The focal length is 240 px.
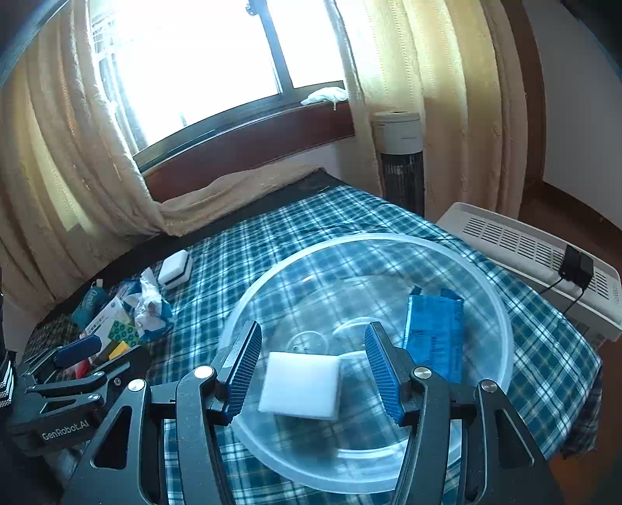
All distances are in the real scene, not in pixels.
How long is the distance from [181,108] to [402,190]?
2.210 feet

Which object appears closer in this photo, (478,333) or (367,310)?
(478,333)

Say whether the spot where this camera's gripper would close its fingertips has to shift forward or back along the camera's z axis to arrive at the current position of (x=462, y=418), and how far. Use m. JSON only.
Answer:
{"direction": "back", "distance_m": 0.069}

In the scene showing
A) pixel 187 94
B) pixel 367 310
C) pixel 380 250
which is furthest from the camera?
pixel 187 94

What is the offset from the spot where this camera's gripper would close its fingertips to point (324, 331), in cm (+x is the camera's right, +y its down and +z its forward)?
(1.0, 2.4, 8.0)

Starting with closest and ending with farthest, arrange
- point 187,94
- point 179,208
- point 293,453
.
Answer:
point 293,453
point 179,208
point 187,94

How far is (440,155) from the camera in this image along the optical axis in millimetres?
678

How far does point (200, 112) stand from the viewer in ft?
1.78

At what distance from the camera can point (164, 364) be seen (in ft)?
0.70

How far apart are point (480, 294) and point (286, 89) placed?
0.69m

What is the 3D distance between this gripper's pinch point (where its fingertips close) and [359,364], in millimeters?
72

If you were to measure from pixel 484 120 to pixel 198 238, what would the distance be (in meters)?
0.99

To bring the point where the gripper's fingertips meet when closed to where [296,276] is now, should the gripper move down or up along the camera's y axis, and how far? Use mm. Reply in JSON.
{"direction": "up", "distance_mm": 22}

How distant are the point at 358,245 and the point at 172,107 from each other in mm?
676

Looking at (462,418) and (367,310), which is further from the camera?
(367,310)

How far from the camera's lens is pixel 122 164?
1.105 feet

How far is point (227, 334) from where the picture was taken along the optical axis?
19.0 cm

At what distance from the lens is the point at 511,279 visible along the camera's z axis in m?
0.18

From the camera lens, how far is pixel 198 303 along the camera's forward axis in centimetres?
28.1

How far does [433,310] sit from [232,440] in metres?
0.19

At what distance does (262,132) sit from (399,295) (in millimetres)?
495

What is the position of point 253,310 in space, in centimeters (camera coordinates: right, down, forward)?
(-6.2, 5.0, 24.9)

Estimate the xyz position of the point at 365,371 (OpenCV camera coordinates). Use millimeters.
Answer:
(42, 84, 168)

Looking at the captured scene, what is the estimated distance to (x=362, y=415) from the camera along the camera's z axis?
14.2 cm

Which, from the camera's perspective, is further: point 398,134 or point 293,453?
point 398,134

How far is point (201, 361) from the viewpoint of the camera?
0.21 meters

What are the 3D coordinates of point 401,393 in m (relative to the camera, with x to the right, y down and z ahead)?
(0.031, 0.044, 0.069)
